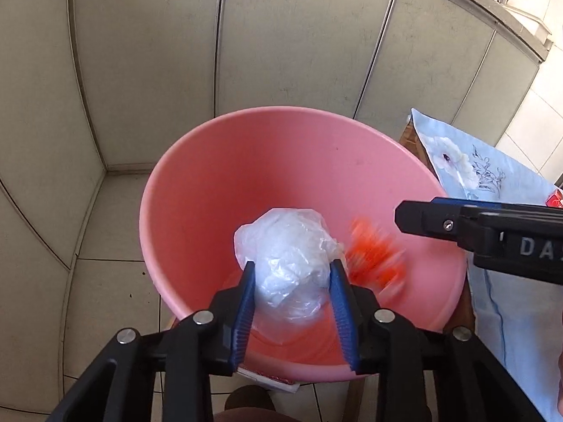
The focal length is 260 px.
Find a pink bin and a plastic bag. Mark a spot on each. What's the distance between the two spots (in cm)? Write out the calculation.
Pink bin: pixel (244, 164), depth ≈ 25.0 cm
Plastic bag: pixel (291, 248), depth ≈ 11.1 cm
Gap across the image ≈ 7.4 cm
Depth gap = 25.0 - 11.1 = 13.9 cm
Total distance = √(gap across the image² + depth gap²) = √(7.4² + 13.9²) = 15.7 cm
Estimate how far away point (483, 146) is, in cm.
28.9
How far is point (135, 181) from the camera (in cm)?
73.6
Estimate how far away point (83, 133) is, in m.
0.530
